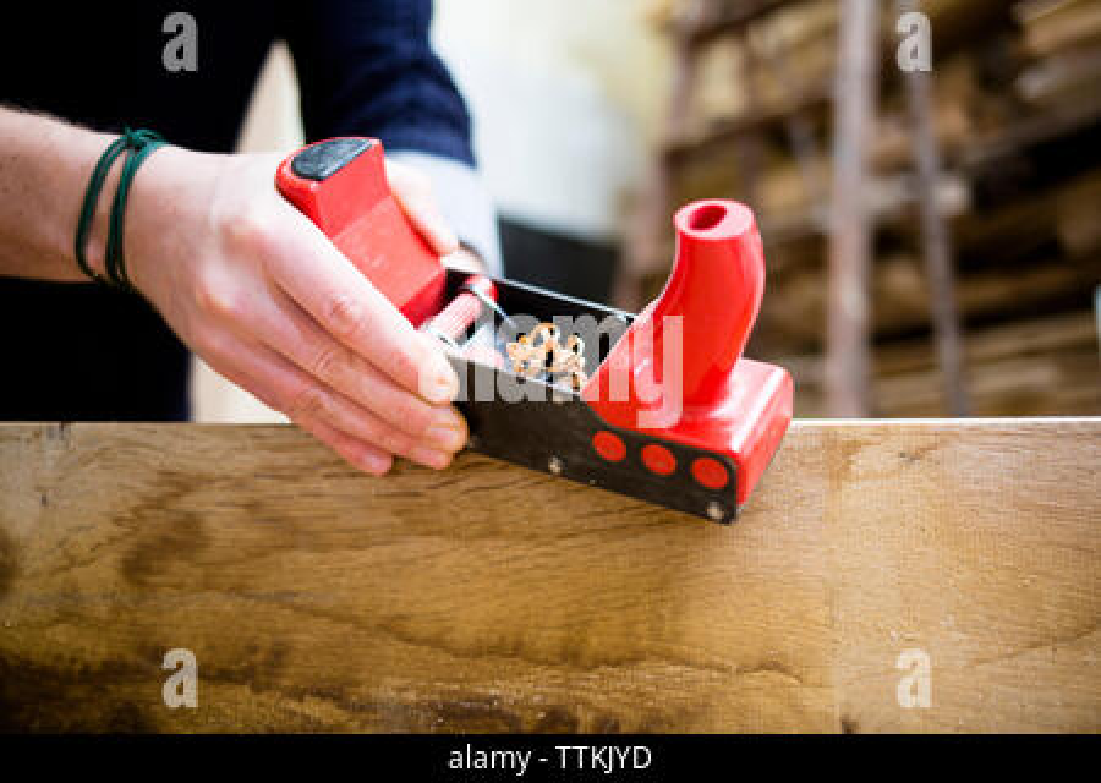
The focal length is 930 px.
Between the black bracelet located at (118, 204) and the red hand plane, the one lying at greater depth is the black bracelet.
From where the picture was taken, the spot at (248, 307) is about 370mm away.
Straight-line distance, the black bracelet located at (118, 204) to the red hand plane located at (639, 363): 229mm.
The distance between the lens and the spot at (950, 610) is 354mm.
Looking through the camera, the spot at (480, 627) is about 384mm away.
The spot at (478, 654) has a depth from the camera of 384mm.
